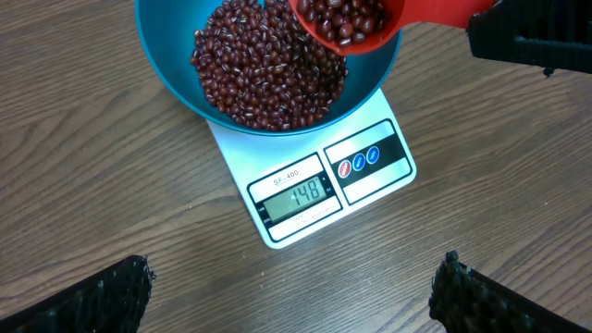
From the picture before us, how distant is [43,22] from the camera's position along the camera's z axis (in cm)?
27.5

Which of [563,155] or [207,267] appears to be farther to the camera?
[563,155]

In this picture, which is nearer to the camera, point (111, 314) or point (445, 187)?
point (111, 314)

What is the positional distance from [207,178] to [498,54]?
0.230 meters

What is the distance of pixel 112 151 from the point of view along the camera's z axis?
26.8 centimetres

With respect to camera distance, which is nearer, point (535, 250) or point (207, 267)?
point (207, 267)

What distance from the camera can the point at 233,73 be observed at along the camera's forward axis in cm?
22.5

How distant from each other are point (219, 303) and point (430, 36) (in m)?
0.329

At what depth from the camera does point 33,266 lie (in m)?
0.252

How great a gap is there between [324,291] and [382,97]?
18.3cm

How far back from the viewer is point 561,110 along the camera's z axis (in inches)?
12.18

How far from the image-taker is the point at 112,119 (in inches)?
10.65

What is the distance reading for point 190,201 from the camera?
10.58 inches

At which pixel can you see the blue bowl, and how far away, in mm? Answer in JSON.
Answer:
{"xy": [167, 65], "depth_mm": 195}

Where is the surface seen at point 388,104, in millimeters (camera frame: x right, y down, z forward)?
(90, -62, 294)

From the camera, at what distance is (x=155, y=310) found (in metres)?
0.257

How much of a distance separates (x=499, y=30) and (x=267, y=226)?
0.667 feet

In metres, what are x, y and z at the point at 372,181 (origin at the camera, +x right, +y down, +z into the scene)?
(0.067, 0.012, 0.268)

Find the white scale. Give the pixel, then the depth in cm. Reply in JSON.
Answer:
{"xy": [370, 186], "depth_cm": 26.8}
